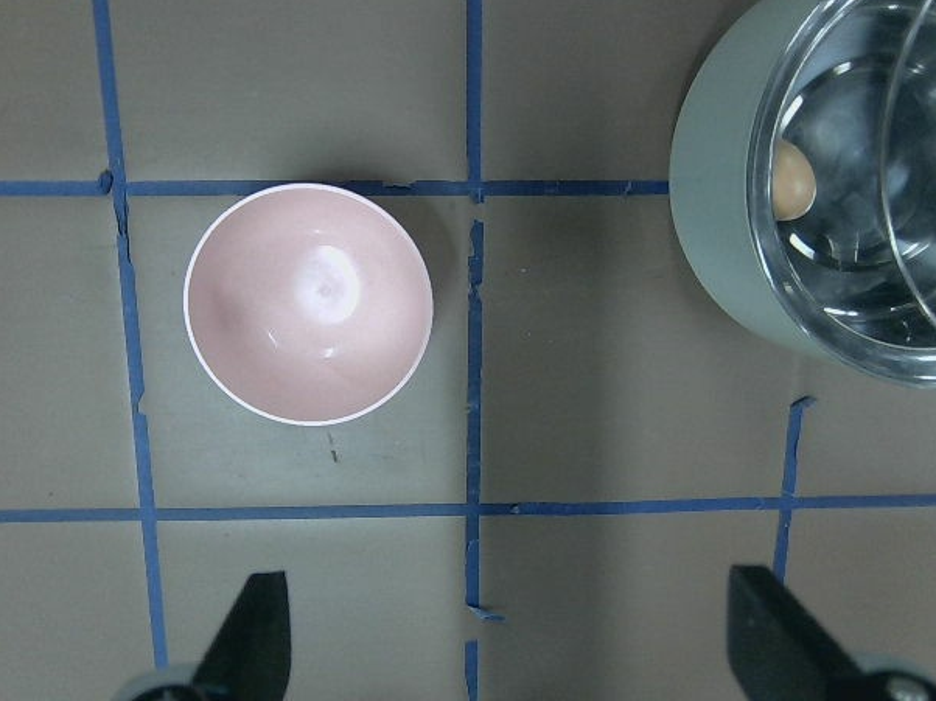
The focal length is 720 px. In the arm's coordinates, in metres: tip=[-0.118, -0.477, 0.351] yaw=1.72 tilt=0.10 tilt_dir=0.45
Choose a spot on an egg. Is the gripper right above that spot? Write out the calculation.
Egg: pixel (793, 179)
Spot straight below the gripper: (449, 308)
Error right in the image: about 0.204 m
Error up in the image: about 0.088 m
Image right, in the arm's axes = (cos(yaw), sin(yaw)) = (cos(1.72), sin(1.72)) = (-0.149, 0.989)
Image up, in the arm's axes = (-sin(yaw), cos(yaw)) = (-0.989, -0.149)
Move = error right * image right + error up * image up = 0.204 * (-0.149, 0.989) + 0.088 * (-0.989, -0.149) = (-0.117, 0.189) m
Goal = tip + move = (-0.118, -0.477) + (-0.117, 0.189) = (-0.235, -0.288) m
Distance to move = sqrt((-0.117)^2 + 0.189^2) = 0.222 m
Lined up (within 0.02 m)? 0.222 >= 0.02, so no
